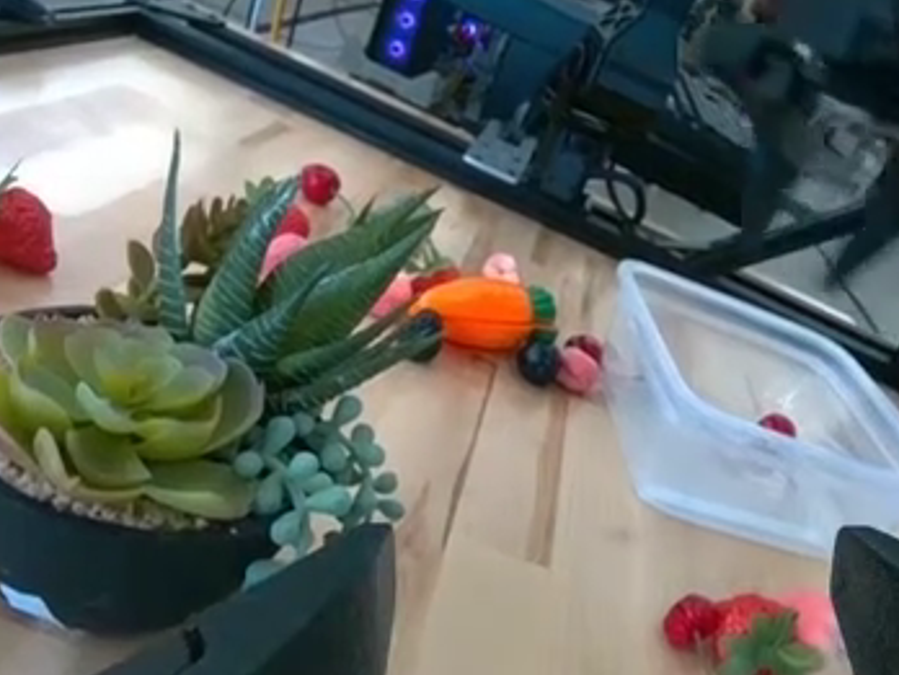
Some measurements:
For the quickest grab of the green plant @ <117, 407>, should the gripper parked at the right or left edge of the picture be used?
Left.
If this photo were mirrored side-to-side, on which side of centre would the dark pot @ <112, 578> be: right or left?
Right.
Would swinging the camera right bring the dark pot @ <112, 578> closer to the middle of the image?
No.
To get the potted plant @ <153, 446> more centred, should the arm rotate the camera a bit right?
No.
